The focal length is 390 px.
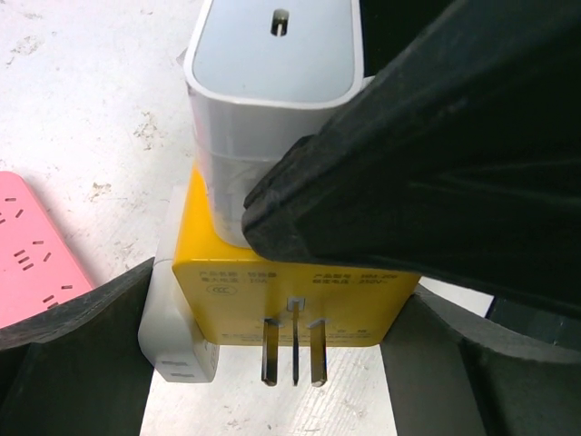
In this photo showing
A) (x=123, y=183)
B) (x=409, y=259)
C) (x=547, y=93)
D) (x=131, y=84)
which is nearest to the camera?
(x=547, y=93)

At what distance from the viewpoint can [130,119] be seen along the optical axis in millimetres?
359

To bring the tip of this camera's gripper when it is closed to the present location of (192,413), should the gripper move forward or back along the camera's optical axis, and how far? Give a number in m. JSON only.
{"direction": "forward", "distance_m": 0.158}

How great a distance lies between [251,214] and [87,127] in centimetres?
34.5

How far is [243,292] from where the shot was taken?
9.8 centimetres

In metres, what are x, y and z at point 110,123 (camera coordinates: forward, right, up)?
(0.356, -0.165, 0.086)

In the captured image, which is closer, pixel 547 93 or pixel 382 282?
pixel 547 93

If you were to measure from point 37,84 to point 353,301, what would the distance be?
0.384 m

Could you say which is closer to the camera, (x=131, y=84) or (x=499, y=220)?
(x=499, y=220)

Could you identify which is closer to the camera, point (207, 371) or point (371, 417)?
point (207, 371)

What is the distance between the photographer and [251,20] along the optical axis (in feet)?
0.211

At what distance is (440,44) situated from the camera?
3.8 centimetres

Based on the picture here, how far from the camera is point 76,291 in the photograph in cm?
29.0

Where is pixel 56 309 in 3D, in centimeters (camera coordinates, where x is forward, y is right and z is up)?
(9.3, -5.7, -2.2)

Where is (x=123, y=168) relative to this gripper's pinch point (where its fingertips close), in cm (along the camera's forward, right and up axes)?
(19.8, -14.1, 6.3)

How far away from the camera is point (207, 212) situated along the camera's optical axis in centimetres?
9.4

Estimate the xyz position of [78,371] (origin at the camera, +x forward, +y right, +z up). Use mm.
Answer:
(82, -45, -33)

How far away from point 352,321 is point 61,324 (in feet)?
0.241

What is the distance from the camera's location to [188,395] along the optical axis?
0.310 m

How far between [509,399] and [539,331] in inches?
14.25

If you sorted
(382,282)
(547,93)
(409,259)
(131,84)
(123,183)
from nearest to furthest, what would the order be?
(547,93)
(409,259)
(382,282)
(123,183)
(131,84)

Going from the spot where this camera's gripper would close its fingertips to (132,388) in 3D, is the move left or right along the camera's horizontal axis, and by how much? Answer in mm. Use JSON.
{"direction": "left", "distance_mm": 38}

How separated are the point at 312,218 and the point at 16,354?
5.4 cm

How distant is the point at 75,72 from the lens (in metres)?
0.363

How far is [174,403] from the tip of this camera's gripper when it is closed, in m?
0.221

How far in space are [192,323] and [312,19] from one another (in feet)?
0.277

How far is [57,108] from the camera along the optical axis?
0.353m
